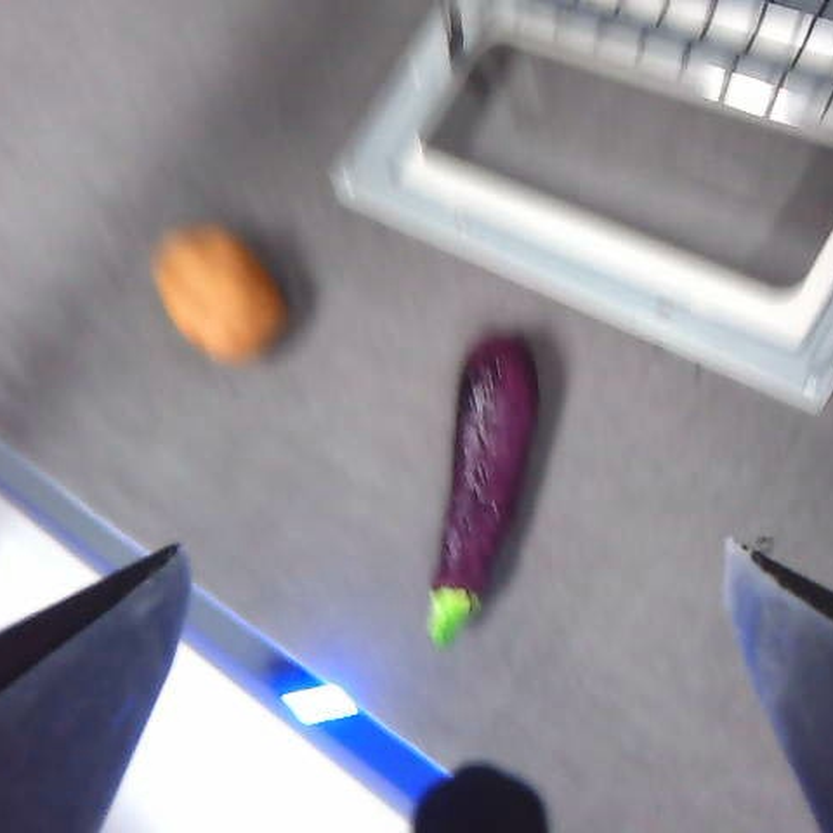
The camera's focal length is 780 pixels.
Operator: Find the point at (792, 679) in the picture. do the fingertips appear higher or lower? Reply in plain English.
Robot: In the picture, the fingertips appear higher than the point at (792, 679).
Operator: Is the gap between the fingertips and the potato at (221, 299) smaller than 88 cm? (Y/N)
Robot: Y
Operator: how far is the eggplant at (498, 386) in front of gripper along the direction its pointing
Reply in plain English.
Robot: Along the tool axis, the eggplant at (498, 386) sits beyond the tool tip by 0.278 m.
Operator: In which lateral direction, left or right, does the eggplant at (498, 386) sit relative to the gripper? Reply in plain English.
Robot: Relative to my fingers, the eggplant at (498, 386) is on my right.
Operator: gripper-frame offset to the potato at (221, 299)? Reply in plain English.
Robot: The TCP reaches the potato at (221, 299) after a tool-frame translation of 0.142 m left, 0.029 m down and 0.329 m forward.
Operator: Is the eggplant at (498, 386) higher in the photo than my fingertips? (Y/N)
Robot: Y.
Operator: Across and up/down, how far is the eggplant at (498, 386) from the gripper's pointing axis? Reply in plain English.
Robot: To center the eggplant at (498, 386) on the tool axis, the gripper moves 0.017 m right and 0.064 m down.
